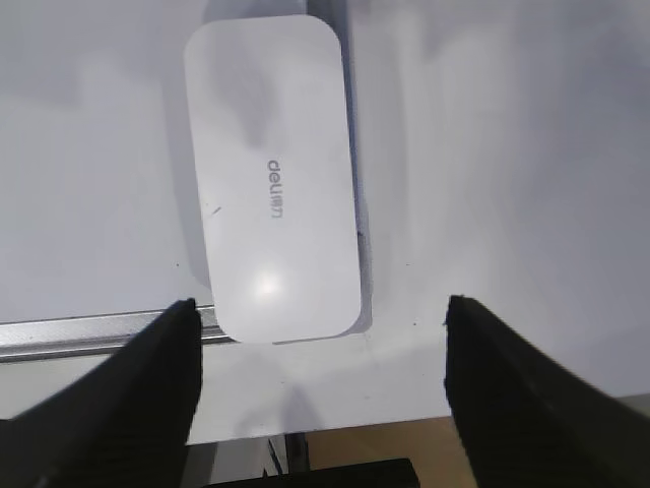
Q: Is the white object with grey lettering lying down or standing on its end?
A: It is lying down with its printed side facing up.
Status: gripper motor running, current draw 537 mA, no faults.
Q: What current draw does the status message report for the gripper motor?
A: 537 mA
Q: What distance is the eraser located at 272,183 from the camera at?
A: around 7.9 inches
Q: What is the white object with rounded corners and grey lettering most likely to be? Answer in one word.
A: Eraser
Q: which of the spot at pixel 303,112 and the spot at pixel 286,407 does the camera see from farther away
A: the spot at pixel 286,407
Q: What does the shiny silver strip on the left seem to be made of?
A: It seems to be made of metal.
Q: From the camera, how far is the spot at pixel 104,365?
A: around 3.5 inches
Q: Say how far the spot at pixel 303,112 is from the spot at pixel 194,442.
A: around 7.0 inches
